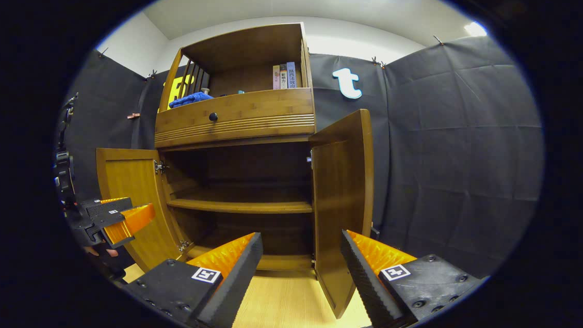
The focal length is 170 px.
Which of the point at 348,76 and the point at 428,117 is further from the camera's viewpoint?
the point at 348,76

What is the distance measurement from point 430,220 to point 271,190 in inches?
37.16

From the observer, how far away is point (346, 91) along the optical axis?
3.180 feet

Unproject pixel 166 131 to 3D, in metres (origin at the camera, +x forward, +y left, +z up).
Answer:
(0.437, 0.429, 0.121)

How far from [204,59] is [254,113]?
1.944 ft

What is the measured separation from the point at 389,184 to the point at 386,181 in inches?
1.66

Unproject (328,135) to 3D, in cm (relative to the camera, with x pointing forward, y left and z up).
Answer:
(26.7, -6.2, 5.4)

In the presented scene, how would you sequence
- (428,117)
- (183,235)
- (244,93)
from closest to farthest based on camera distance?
(244,93) → (183,235) → (428,117)

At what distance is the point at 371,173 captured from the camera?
6.22 inches

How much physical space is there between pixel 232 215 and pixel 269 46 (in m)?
0.998

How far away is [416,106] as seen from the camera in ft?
2.554

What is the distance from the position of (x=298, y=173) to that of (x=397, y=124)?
0.798 metres

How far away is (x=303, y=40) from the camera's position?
435 mm

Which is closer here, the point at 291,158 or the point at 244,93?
the point at 244,93

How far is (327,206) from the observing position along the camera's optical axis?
0.314 m

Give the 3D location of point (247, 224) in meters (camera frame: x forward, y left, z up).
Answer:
(0.832, 0.244, -0.379)

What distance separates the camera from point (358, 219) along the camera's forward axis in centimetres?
17.4

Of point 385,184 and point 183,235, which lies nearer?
point 183,235

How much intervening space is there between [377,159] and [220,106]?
1.016 metres

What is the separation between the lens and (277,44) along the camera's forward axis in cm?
57.7

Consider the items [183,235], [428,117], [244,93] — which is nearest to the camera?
[244,93]

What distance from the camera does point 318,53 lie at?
97.2 cm

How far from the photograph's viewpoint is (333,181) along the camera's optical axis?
0.268 metres
